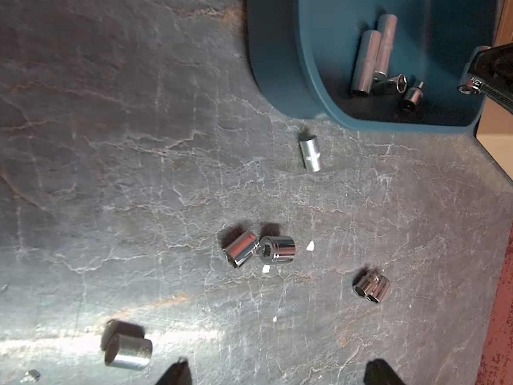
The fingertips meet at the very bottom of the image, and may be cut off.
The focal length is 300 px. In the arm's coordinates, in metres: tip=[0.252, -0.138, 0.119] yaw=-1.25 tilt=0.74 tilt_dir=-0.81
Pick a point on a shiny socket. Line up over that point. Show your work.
Shiny socket: pixel (371, 39)
Where the gripper would land: (161, 270)
Offset right in the image ~ 0.171 m
Offset up in the image ~ 0.149 m
Image right, in the arm's axes = (cos(yaw), sin(yaw)) = (cos(-1.25), sin(-1.25)) = (0.315, -0.949)
Image up, in the arm's axes = (-sin(yaw), cos(yaw)) = (0.949, 0.315)
Move = offset right * image right + offset up * image up = 0.171 * (0.315, -0.949) + 0.149 * (0.949, 0.315) = (0.195, -0.115) m
Target = tip + move = (0.252, -0.138) + (0.195, -0.115) = (0.447, -0.253) m
Length of the move = sqrt(0.195**2 + (-0.115)**2) = 0.226 m
Lined up already (within 0.02 m)? 0.226 >= 0.02, so no
